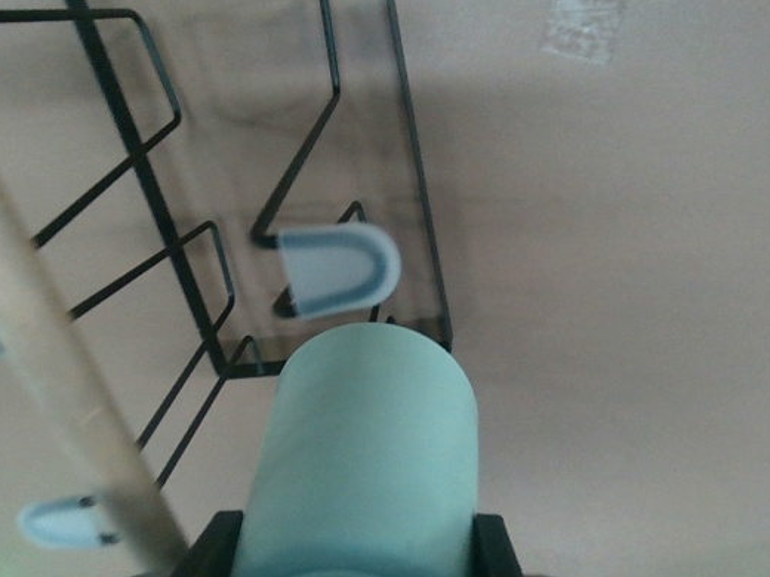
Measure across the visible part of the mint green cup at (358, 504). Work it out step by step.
Real size: about 5.8 cm
Opposite edges: (248, 500), (476, 510)
Apparent size = sqrt((476 - 248)^2 + (510 - 500)^2) = 228 px
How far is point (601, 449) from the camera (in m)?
0.333
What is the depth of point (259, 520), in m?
0.135
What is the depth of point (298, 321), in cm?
30.7
